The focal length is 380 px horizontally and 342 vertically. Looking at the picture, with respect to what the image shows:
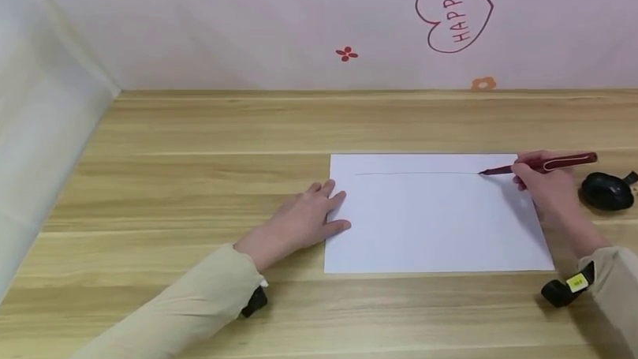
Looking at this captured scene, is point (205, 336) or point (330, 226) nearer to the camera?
point (205, 336)

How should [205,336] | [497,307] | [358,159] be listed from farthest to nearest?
[358,159] > [497,307] > [205,336]

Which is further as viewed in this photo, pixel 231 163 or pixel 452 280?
pixel 231 163

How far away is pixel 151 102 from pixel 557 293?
685 mm

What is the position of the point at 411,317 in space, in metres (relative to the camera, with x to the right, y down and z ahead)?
(0.107, 0.179, 0.427)

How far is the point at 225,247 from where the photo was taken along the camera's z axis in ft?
1.318

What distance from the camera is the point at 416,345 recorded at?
40.8 centimetres

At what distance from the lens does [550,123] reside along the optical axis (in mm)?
589

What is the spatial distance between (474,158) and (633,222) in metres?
0.240

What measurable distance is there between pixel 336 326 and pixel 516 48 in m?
0.535

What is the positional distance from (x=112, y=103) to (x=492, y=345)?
70.8 centimetres

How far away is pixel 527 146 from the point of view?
56.3 cm

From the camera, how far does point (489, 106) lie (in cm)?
63.3

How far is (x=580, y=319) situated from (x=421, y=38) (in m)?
0.477

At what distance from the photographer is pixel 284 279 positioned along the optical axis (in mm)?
472

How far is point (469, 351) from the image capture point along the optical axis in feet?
1.311

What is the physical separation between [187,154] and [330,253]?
0.285 meters

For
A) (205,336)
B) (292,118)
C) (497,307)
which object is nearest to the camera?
(205,336)

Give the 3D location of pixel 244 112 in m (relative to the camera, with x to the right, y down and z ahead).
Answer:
(-0.122, -0.125, 0.656)

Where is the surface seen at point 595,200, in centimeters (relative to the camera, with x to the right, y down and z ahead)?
(39.4, 3.4, 48.3)

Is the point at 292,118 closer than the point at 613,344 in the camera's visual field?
No

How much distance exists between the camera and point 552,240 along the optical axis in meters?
0.443

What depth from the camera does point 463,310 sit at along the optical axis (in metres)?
0.423
